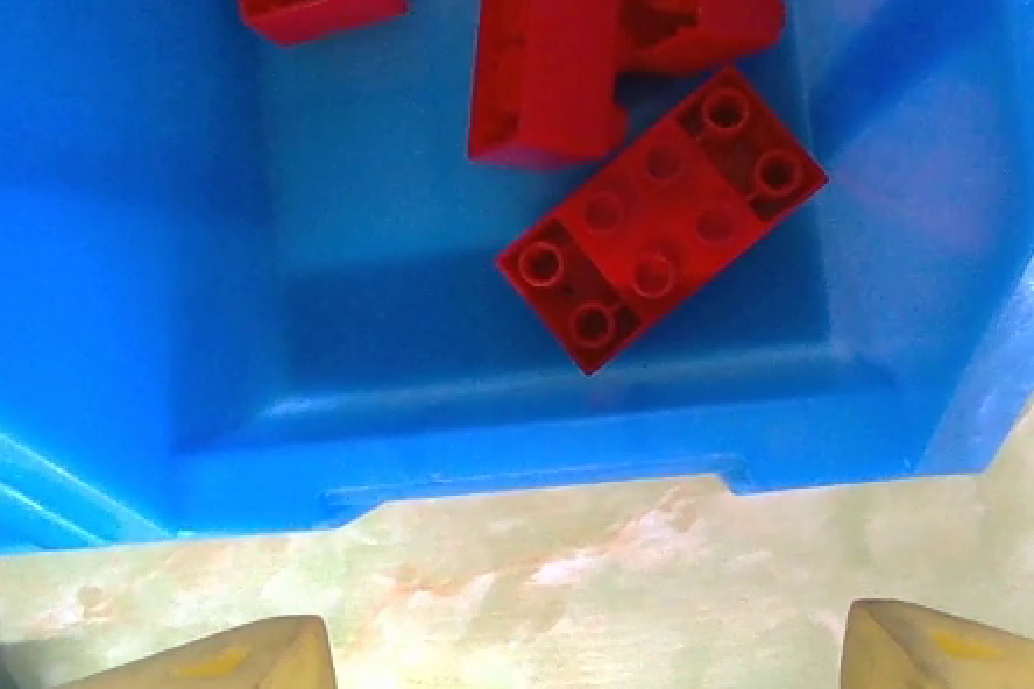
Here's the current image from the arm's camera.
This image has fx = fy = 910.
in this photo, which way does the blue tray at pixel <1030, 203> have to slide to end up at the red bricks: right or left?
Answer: Left
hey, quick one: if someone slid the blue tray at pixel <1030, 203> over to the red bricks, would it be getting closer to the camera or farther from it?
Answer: Farther
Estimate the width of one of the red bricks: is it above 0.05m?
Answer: No
